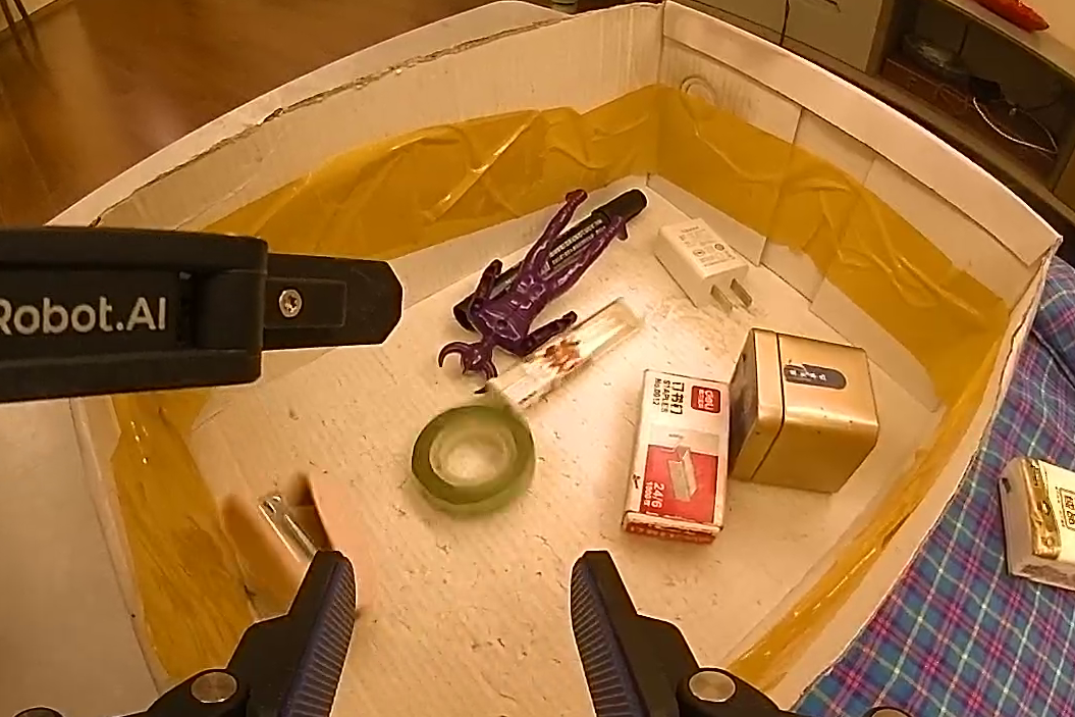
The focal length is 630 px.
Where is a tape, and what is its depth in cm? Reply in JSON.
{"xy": [474, 452], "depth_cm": 24.6}
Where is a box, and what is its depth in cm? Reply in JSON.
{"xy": [803, 397], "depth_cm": 20.3}
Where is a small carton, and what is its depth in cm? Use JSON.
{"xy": [678, 470], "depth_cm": 22.4}
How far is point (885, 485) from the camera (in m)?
0.223
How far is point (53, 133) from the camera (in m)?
1.592
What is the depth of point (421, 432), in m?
0.250
